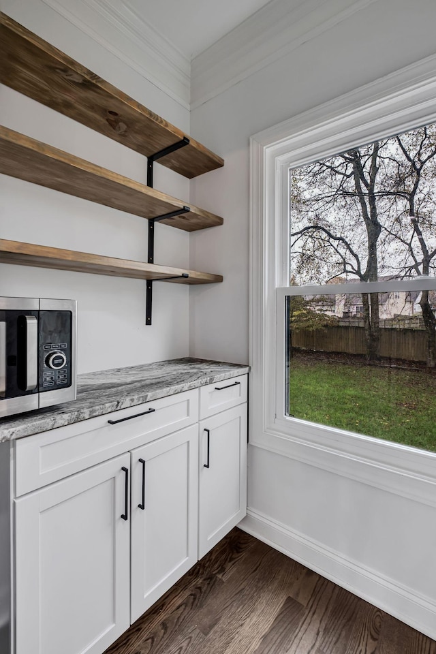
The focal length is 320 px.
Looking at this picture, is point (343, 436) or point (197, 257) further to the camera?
point (197, 257)

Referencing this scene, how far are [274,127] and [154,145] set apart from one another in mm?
628

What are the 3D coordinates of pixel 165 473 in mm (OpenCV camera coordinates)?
(-211, 595, 1290)

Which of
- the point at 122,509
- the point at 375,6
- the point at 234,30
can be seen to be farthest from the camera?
the point at 234,30

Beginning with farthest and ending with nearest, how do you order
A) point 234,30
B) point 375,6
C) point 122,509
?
1. point 234,30
2. point 375,6
3. point 122,509

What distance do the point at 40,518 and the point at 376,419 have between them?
52.7 inches

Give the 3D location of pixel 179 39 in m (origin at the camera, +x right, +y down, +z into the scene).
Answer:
(-0.22, -1.62, 1.79)

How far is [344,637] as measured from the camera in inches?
48.2

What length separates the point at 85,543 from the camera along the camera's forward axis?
1.02 metres

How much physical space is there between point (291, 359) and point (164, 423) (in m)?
0.77

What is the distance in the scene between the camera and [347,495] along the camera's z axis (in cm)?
146

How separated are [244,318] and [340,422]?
0.72 meters

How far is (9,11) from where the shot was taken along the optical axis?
4.17 ft

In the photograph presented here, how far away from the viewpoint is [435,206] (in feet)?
4.29

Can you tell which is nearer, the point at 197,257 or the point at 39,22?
the point at 39,22

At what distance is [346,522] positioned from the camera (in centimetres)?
147

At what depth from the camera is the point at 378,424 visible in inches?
56.4

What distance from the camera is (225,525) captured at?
1643 millimetres

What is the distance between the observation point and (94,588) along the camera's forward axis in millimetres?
1045

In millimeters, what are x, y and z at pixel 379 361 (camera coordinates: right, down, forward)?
(735, 156, 1447)

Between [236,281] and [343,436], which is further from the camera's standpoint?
[236,281]

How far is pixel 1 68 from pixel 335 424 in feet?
6.63

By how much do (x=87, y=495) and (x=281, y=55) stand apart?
2.15 metres
